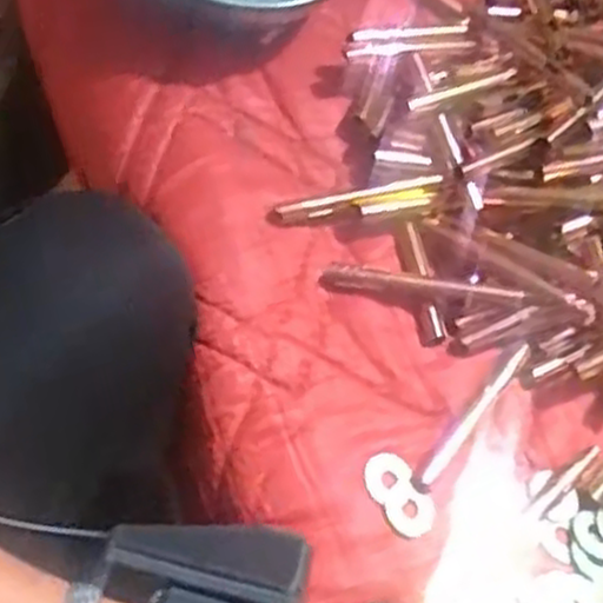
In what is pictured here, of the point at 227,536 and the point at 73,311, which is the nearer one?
the point at 227,536

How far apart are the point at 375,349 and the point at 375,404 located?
0.027 m

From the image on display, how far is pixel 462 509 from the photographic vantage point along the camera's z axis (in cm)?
40.3

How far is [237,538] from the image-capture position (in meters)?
0.331

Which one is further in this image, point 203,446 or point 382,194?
point 382,194

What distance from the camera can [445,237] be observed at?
1.499ft

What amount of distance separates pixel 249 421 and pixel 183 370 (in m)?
0.037

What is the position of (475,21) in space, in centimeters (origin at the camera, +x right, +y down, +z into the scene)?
(9.5, -15.4, 49.5)

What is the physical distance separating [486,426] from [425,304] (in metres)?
0.062

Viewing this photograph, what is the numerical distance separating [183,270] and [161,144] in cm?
8.6

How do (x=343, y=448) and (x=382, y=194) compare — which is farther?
(x=382, y=194)

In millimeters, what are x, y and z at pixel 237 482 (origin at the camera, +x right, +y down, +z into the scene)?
(-28, 77, 395)

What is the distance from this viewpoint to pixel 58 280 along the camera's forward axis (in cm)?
37.8

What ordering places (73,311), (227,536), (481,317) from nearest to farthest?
(227,536), (73,311), (481,317)

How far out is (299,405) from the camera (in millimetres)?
405

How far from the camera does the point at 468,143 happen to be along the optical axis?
45.7 centimetres

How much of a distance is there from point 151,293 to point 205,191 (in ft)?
0.212

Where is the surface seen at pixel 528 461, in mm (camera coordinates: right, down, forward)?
(101, 71, 426)

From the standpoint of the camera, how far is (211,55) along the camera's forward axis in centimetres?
46.6

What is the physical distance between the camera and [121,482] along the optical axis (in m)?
0.401

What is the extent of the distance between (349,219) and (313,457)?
0.398 ft

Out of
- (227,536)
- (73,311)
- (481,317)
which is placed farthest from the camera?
(481,317)

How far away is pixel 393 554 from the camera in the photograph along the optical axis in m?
0.388
